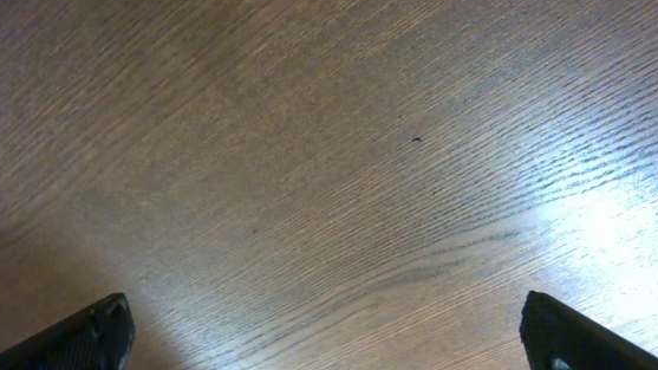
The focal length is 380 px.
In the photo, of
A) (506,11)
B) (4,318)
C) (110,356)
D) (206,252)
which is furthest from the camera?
(4,318)

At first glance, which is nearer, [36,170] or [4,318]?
[36,170]

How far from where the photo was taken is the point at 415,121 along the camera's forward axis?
0.20 metres

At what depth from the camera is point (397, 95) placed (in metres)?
0.20

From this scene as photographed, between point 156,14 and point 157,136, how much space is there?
0.06 metres

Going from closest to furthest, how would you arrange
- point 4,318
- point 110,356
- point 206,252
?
point 110,356 → point 206,252 → point 4,318

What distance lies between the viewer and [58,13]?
0.608ft

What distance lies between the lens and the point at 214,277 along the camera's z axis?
0.25m

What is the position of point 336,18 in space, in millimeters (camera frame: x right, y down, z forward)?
(3, -81, 183)

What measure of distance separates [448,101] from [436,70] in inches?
0.68

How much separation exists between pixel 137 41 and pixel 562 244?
10.30 inches

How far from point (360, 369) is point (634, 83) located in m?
0.24

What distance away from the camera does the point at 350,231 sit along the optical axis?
0.23 metres

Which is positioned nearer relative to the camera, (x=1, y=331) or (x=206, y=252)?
(x=206, y=252)

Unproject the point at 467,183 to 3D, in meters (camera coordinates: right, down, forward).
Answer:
(0.077, -0.001, 0.215)

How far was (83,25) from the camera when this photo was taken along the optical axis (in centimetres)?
18.7

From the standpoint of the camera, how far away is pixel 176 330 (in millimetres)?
266

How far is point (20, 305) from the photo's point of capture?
263 mm

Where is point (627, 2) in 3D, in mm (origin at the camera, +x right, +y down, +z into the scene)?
(138, -84, 177)

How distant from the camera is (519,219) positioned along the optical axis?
22.3cm

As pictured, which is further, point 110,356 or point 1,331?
point 1,331

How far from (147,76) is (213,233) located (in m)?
0.10

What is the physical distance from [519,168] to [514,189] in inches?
0.50
